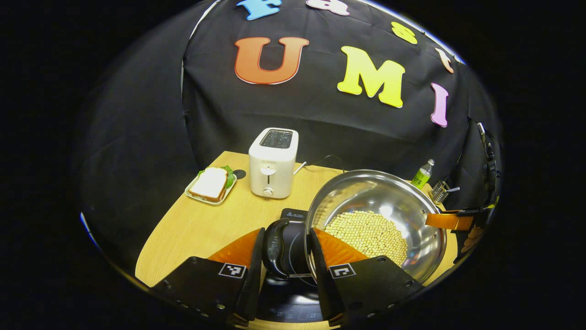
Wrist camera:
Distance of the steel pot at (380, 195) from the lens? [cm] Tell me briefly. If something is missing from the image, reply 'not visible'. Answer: Depth: 22.7 cm.
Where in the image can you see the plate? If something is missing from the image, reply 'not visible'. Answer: (226, 193)
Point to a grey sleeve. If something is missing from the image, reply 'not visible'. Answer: not visible
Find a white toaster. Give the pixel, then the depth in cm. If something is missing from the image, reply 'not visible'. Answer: (272, 162), 33.4 cm
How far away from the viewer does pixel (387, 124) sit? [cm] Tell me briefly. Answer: Its depth is about 55.5 cm.
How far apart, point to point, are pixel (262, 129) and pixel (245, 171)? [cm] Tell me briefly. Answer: They're about 22.8 cm apart.
